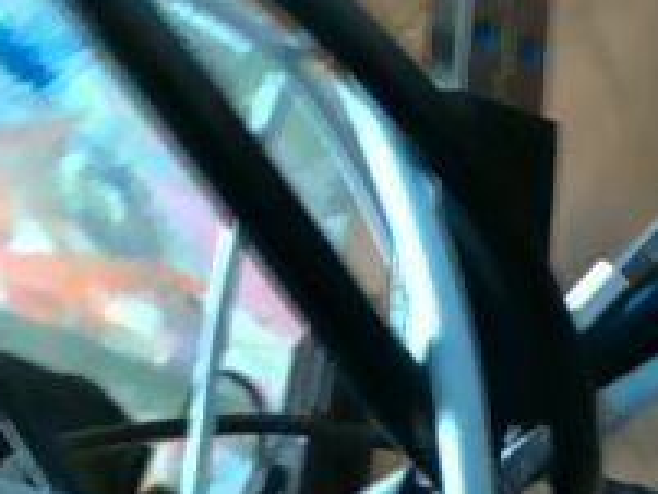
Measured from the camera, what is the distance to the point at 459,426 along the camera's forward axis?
3.36 inches

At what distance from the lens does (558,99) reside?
513 millimetres

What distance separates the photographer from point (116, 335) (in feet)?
3.821

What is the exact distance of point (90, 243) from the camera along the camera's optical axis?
3.597ft

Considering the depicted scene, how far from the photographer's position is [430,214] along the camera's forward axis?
0.292ft

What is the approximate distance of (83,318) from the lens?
115.7 cm

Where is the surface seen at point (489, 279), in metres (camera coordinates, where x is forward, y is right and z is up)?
(0.090, 0.014, -0.003)

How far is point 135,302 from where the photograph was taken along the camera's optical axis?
113.4 cm

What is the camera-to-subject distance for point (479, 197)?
8.8 centimetres

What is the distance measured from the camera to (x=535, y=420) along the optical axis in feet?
0.303
